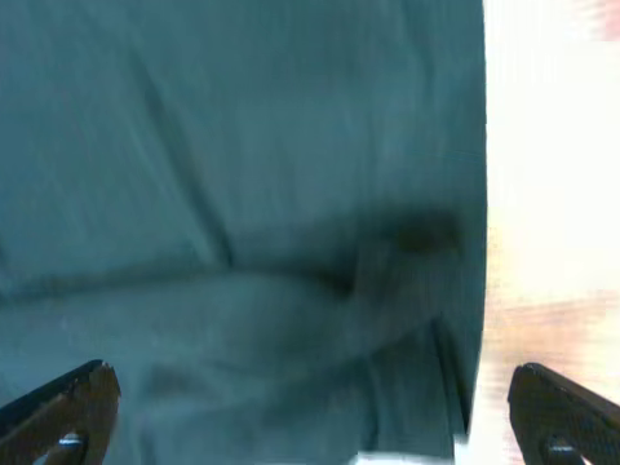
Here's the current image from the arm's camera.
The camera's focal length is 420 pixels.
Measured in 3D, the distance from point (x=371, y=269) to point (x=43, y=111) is 8.0 inches.
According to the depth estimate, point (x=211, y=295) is 8.8 inches from the camera.
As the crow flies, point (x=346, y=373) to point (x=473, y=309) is 2.7 inches.
